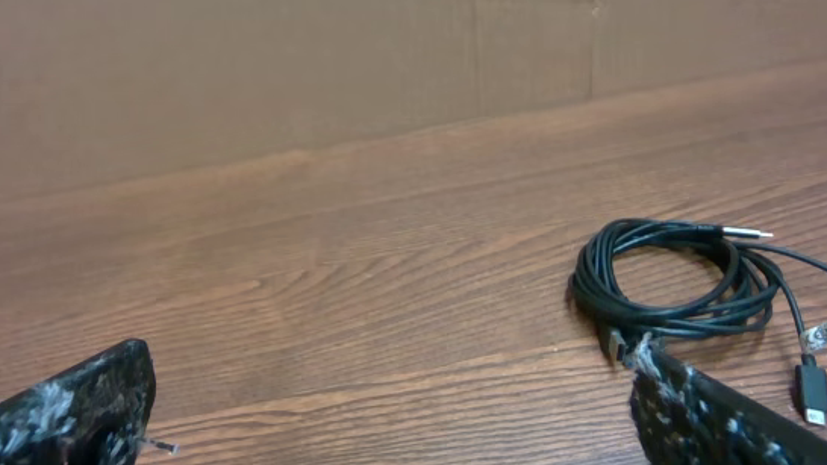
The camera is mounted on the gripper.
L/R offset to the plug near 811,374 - Right 21.2 centimetres
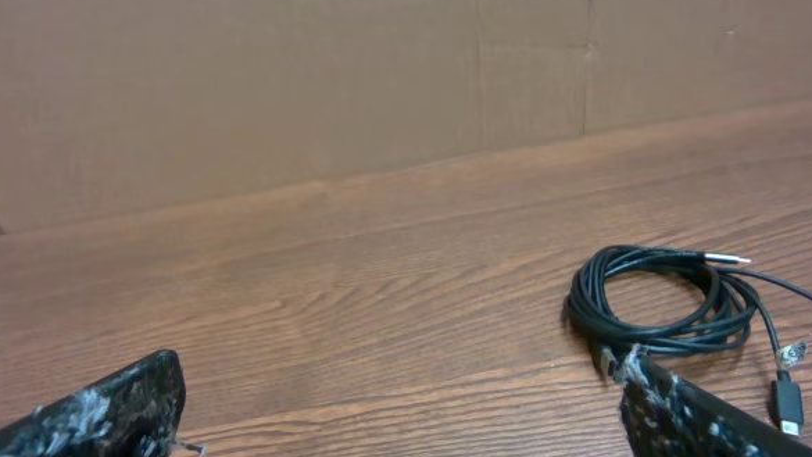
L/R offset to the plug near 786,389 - Right 21.3 centimetres
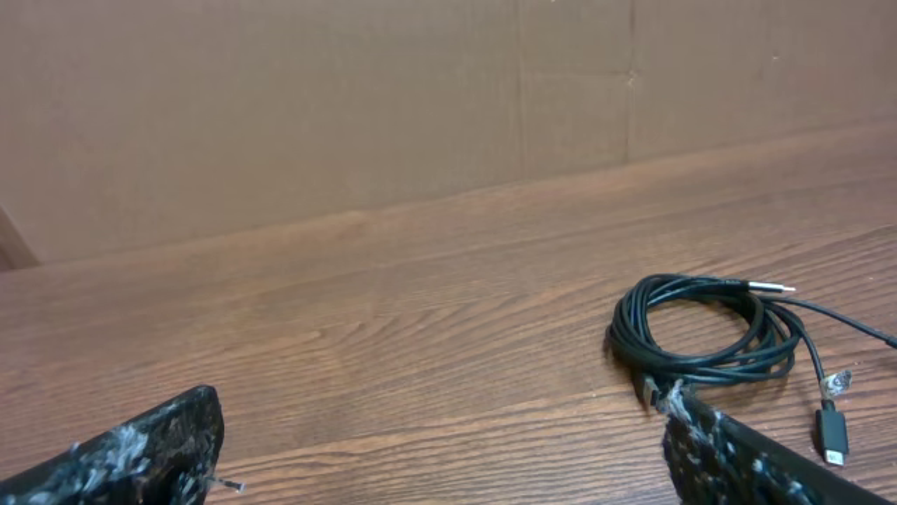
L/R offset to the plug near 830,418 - Right 21.2 centimetres
